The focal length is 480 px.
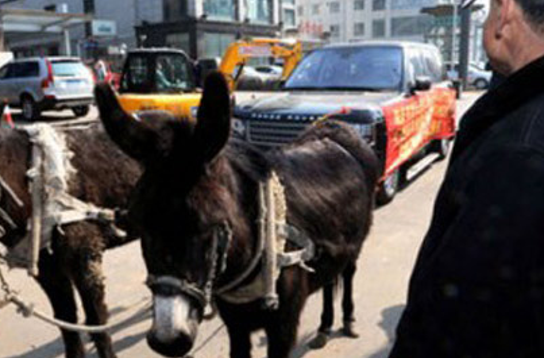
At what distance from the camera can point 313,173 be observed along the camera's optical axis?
2909 millimetres

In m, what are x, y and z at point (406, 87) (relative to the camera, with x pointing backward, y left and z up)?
(-6.98, -1.91, 1.31)

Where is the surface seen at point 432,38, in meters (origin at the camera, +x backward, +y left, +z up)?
(-57.90, -18.87, 16.60)

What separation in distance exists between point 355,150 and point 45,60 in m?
14.1

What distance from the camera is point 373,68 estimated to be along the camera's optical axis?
7196 mm

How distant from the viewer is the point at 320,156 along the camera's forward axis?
316 cm

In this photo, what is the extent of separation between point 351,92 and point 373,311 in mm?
3547

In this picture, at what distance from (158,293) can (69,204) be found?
4.34 feet

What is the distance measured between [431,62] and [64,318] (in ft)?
25.0

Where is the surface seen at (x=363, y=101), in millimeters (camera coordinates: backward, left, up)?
(-6115, -1143, 968)

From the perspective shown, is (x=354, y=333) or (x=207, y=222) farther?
(x=354, y=333)

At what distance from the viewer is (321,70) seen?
7.34 m

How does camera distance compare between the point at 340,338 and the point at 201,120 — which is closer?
the point at 201,120

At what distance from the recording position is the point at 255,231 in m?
2.15

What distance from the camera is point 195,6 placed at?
35.9 m

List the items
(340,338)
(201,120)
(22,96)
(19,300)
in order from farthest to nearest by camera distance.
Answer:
(22,96), (340,338), (19,300), (201,120)

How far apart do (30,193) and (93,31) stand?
35.9m

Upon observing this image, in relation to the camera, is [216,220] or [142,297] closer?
[216,220]

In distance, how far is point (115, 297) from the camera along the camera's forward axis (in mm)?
4386

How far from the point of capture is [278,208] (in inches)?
89.2

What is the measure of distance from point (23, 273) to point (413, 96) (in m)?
5.51

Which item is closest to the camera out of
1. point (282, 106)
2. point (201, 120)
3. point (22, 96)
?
point (201, 120)

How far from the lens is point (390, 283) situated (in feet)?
15.3
